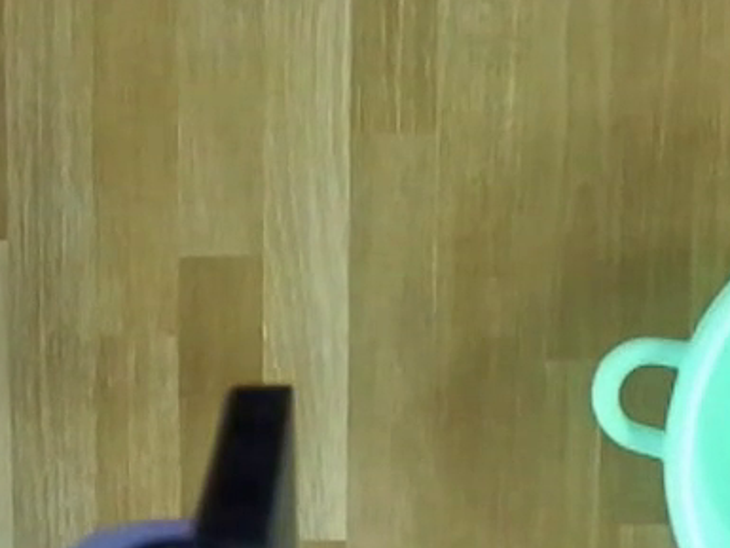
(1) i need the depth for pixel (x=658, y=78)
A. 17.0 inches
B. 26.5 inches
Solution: A
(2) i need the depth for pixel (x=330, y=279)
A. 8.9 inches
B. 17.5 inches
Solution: B
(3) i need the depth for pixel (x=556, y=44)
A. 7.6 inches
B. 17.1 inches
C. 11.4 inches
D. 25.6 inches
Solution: B
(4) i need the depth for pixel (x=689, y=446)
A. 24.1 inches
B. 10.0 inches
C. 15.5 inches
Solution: C
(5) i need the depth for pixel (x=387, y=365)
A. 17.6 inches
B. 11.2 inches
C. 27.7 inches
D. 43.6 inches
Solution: A
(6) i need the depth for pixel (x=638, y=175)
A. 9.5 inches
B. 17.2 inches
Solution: B
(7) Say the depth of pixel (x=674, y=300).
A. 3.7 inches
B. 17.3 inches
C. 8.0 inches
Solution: B
